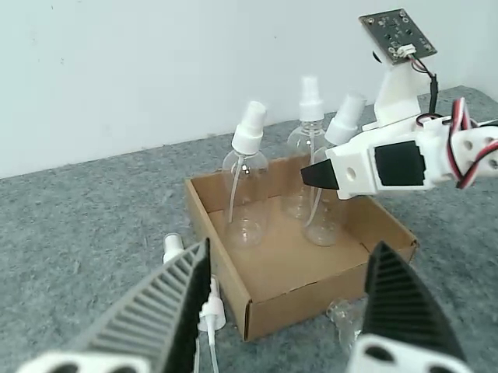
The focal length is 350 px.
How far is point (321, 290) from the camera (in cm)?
31.1
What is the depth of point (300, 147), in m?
0.404
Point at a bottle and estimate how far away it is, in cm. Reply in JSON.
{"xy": [244, 165], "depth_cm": 34.1}
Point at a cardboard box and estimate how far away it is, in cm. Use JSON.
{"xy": [278, 283], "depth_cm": 37.1}
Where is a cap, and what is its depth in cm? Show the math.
Location: (312, 104)
Endpoints: (312, 76), (312, 121)
Size in pixels = 121 - 76 = 45 px
True size ≈ 4.8 cm
Depth = focal length · true size / size in pixels = 350 · 4.8 / 45 = 37.3 cm
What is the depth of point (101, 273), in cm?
37.8
